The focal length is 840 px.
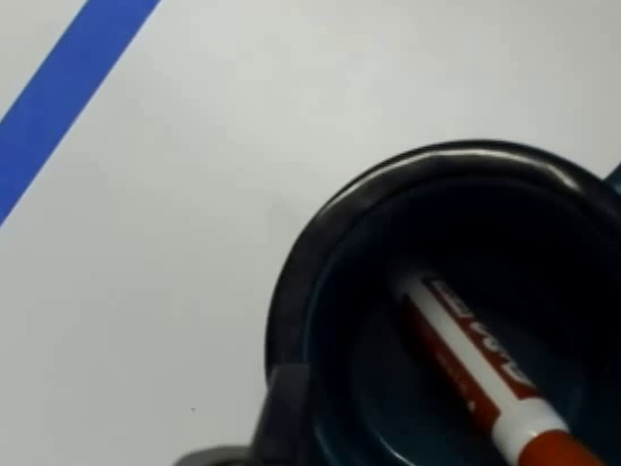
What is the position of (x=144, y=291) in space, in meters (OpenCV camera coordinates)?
(-0.058, 0.021, 0.301)

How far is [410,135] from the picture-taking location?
29.8 cm

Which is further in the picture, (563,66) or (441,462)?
(563,66)

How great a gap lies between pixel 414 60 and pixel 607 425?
150mm

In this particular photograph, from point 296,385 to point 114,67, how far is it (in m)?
0.208

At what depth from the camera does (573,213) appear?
20.1cm

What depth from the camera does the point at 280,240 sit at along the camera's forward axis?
0.297 m

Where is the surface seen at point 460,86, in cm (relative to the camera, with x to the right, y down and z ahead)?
(5.4, -5.2, 29.9)

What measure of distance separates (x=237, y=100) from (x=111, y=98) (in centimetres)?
4.7

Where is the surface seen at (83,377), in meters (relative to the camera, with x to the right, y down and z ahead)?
(-0.079, 0.051, 0.298)

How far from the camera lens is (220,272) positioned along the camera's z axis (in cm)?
29.8

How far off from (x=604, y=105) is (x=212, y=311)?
0.155 metres

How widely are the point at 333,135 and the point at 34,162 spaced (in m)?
0.109

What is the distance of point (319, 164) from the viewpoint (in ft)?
0.986

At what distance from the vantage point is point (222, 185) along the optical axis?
30.4cm

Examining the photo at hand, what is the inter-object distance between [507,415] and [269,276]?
121 millimetres

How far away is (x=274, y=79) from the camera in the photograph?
309 mm

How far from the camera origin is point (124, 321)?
0.300 metres

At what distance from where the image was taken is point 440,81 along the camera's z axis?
30.0cm

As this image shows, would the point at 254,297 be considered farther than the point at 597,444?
Yes

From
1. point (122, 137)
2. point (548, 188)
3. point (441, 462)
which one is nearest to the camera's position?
point (548, 188)

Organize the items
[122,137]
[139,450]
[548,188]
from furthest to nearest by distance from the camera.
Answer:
[122,137], [139,450], [548,188]
